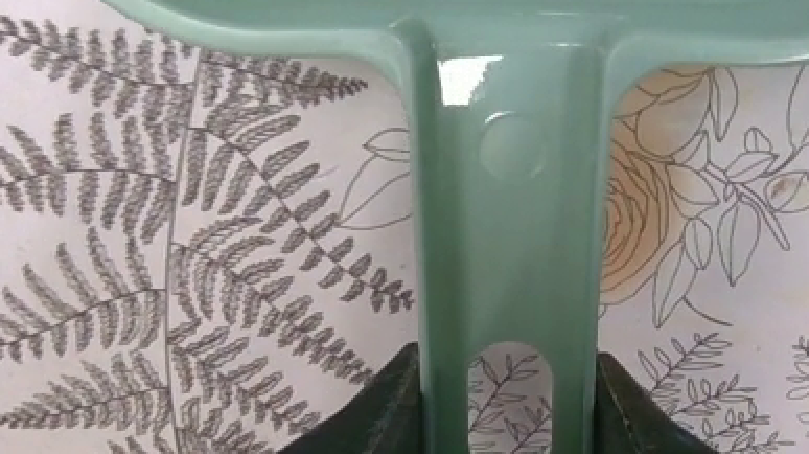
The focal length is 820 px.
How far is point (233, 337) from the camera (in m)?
0.172
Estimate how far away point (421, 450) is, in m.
0.095
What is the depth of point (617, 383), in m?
0.122
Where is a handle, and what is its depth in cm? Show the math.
Location: (509, 126)
Edges: (421, 310), (596, 310)
Span in pixels = 596 - 421 = 175 px
Actual span: about 2.6 cm
Depth = focal length * actual span / span in pixels = 820 * 2.6 / 175 = 12.2 cm
